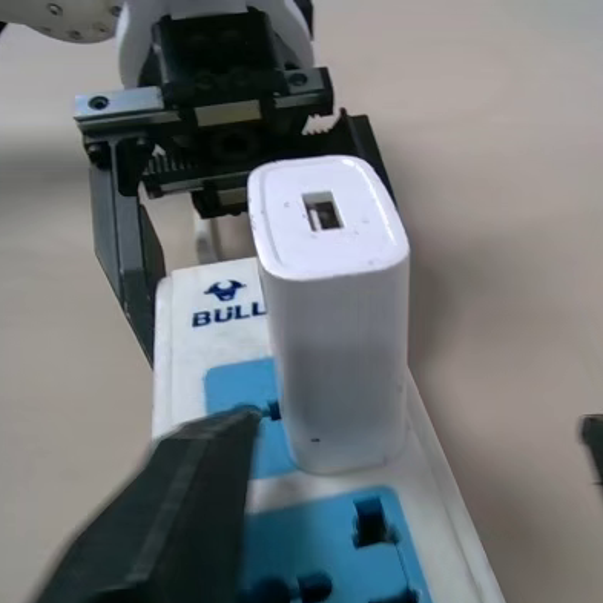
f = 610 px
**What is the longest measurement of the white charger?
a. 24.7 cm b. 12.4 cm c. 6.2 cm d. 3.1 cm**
c.

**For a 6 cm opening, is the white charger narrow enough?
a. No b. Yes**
b.

